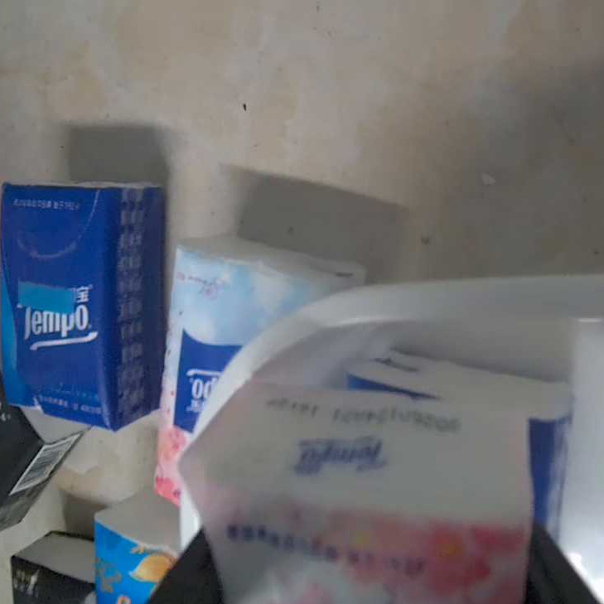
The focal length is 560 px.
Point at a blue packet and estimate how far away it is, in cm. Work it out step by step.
Position in the image: (78, 236)
Edges: (82, 184), (82, 422)
Span in pixels = 422 - 184 = 238 px
Actual span ≈ 7.0 cm
Distance from the camera = focal length * actual span / span in pixels = 560 * 7.0 / 238 = 16.5 cm
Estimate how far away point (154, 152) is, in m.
0.19
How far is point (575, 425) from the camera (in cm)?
14.1
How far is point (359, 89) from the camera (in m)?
0.16
